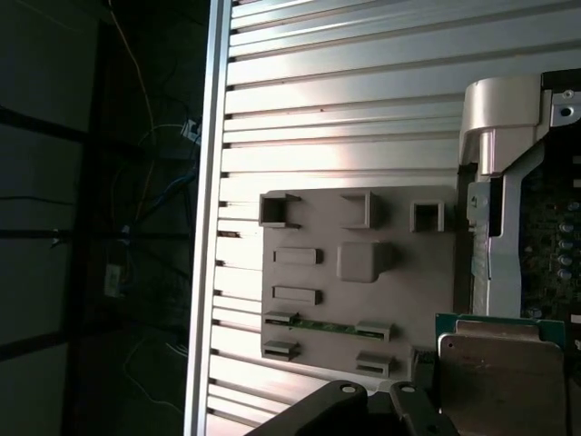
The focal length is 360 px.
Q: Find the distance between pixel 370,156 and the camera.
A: Roughly 338 mm.
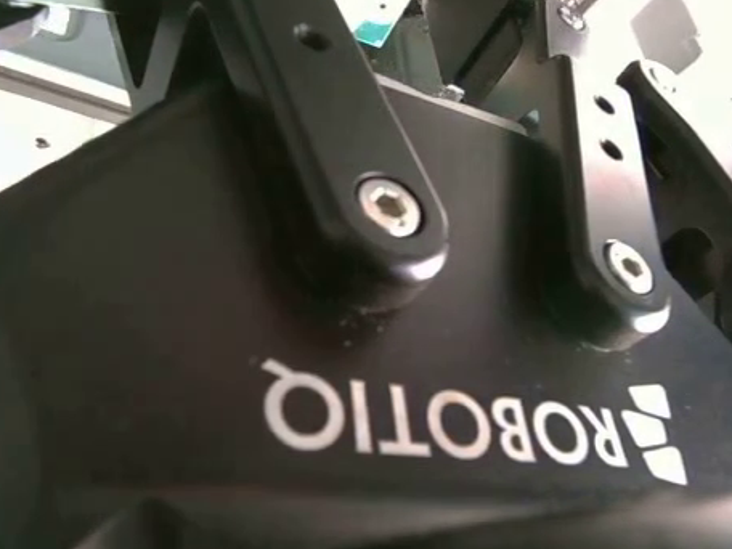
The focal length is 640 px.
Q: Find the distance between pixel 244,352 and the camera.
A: Roughly 58 mm.
